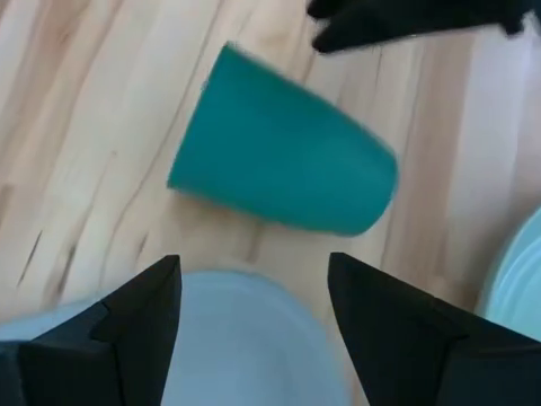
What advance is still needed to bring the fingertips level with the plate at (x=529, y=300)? 9.2 centimeters.
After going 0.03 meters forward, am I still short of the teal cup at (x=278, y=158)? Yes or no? Yes.
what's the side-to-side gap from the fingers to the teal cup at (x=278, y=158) Right by 1.5 centimeters.
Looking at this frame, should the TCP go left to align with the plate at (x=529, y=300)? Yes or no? No.
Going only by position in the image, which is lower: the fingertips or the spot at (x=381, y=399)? The spot at (x=381, y=399).
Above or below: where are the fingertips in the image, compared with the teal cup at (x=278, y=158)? Below.
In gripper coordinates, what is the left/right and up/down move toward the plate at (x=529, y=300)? Right by 17.8 centimeters, down by 7.3 centimeters.
